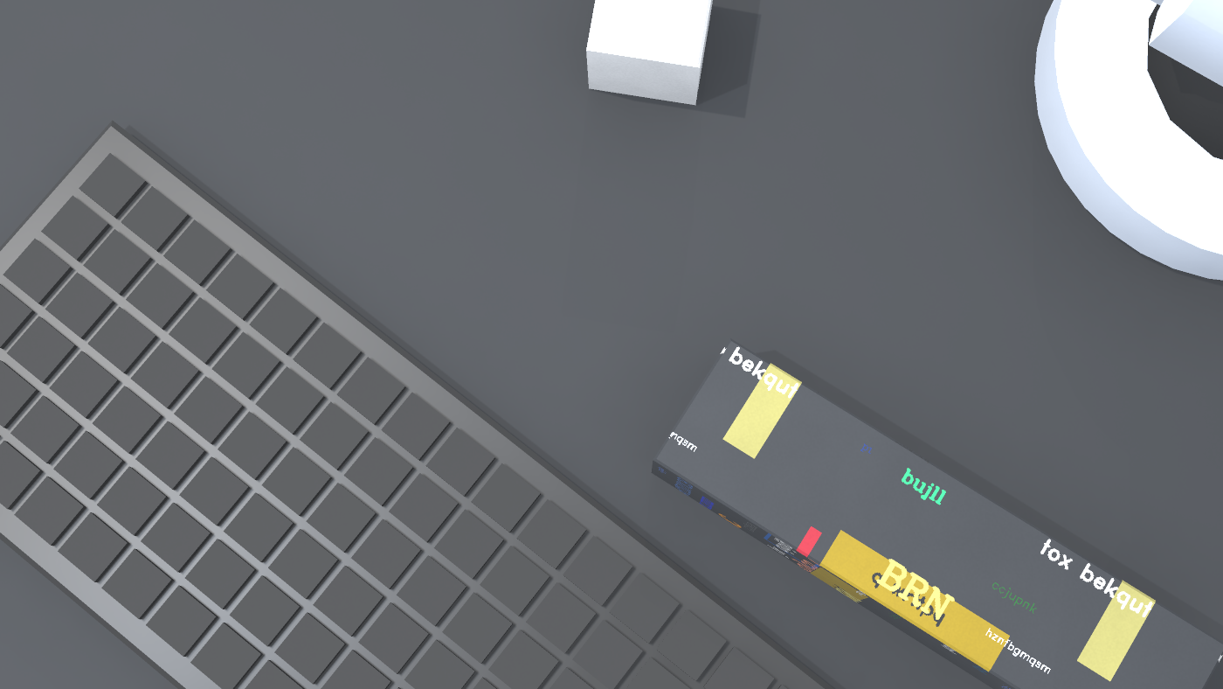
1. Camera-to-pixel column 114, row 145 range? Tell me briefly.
Roughly 55.8cm.
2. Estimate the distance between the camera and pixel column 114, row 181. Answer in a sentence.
I'd estimate 55.3cm.
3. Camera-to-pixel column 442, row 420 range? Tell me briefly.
Roughly 53.6cm.
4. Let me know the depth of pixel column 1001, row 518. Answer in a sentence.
Pixel column 1001, row 518 sits about 50.9cm away.
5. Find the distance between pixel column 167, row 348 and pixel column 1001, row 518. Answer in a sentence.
I get 27.5cm.
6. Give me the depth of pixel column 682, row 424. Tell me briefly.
Roughly 51.6cm.
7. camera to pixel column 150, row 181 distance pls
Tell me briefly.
Around 55.6cm.
